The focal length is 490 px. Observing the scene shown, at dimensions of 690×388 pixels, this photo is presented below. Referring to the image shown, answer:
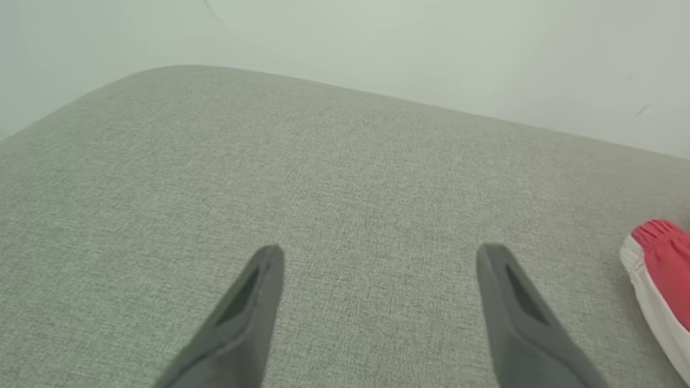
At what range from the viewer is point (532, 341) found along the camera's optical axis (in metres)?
0.074

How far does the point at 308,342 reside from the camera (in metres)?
0.208

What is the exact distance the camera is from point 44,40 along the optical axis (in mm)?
707

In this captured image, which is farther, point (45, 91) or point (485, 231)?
point (45, 91)

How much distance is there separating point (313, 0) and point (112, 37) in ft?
0.941

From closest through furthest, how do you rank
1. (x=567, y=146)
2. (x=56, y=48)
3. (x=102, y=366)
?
(x=102, y=366), (x=567, y=146), (x=56, y=48)

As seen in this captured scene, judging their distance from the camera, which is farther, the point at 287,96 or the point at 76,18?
the point at 76,18

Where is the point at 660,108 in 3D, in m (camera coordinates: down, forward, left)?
(-0.111, 0.594, -0.404)

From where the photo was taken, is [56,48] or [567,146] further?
[56,48]

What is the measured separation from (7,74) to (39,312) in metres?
0.677

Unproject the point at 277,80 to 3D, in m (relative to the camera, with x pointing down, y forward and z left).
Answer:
(-0.109, 0.484, 0.064)

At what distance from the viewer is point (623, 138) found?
61.8 centimetres

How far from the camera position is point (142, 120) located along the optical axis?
1.245 ft

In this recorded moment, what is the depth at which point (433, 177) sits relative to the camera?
32.9cm

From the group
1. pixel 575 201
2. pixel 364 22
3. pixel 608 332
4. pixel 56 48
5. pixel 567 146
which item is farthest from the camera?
pixel 56 48

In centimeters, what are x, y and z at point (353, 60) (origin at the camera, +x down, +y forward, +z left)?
(-17.2, 64.2, -1.3)

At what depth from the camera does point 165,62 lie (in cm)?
69.0

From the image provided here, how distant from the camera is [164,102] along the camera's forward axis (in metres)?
0.415

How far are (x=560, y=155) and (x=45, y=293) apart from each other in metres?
0.372

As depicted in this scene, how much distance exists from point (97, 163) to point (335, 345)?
0.210 meters

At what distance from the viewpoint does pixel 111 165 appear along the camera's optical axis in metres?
0.318

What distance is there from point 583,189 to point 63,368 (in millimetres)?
335

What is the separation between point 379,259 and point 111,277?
0.133 m
